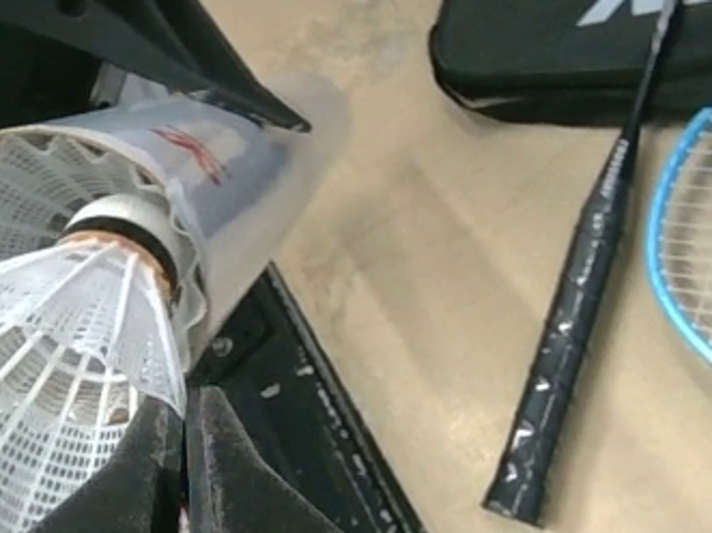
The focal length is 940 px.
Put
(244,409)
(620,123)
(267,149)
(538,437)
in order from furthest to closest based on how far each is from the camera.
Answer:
1. (244,409)
2. (620,123)
3. (538,437)
4. (267,149)

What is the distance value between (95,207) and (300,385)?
0.410 metres

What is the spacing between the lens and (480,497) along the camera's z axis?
1.635ft

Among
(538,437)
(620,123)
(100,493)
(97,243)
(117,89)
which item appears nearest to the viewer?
(100,493)

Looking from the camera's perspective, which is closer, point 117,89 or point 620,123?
point 117,89

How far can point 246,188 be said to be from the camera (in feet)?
0.756

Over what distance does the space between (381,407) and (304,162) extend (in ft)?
0.895

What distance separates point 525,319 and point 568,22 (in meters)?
0.170

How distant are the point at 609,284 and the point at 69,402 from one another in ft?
1.233

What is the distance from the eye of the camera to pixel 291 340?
23.78 inches

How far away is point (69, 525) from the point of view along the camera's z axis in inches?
3.33

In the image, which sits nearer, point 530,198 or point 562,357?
point 562,357

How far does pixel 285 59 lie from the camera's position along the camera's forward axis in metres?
0.701

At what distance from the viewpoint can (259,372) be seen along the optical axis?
61.2cm

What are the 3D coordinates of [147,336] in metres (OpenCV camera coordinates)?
(-0.038, 0.013, 0.167)

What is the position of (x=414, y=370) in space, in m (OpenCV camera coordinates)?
(0.031, 0.060, 0.548)

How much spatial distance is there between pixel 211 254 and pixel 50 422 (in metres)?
0.052

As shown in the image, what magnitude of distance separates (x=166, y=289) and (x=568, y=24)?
1.399 feet

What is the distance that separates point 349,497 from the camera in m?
0.541

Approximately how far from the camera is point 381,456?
0.543m

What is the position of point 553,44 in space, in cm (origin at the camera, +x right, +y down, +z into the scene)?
(10.6, -12.3, 54.8)

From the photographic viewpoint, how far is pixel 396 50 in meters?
0.635

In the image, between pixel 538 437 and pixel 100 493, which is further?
pixel 538 437
